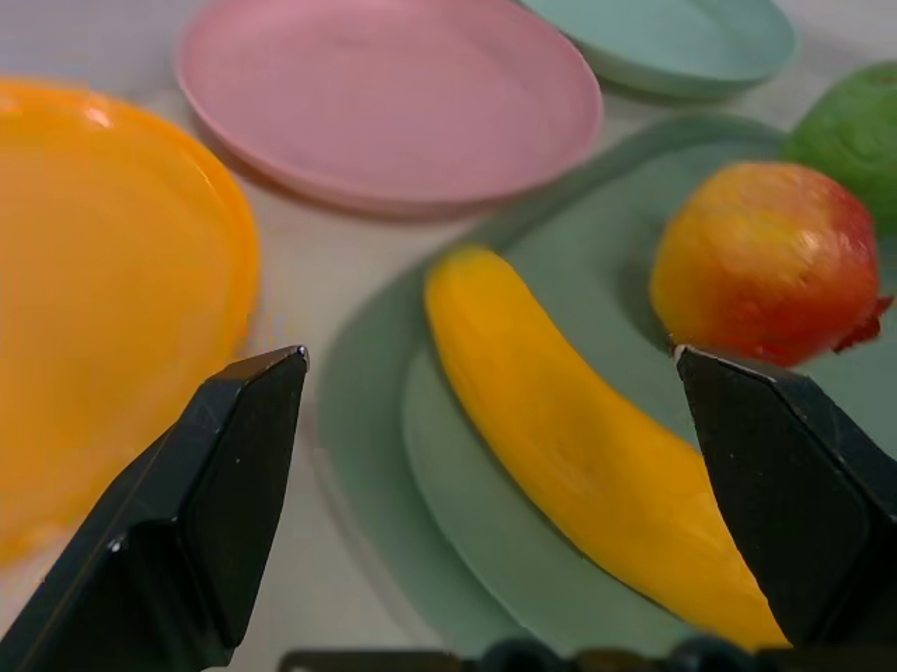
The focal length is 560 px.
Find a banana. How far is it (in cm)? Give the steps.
Location: (589, 436)
Edges: (548, 519), (650, 417)
Span in pixels = √((650 − 548)² + (519 − 417)²) = 144 px
Real span ≈ 3.8 cm
Depth = focal length × real span ÷ span in pixels = 560 × 3.8 ÷ 144 = 14.8 cm
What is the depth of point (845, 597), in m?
0.064
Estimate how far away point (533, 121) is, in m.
0.269
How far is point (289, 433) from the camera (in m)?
0.094
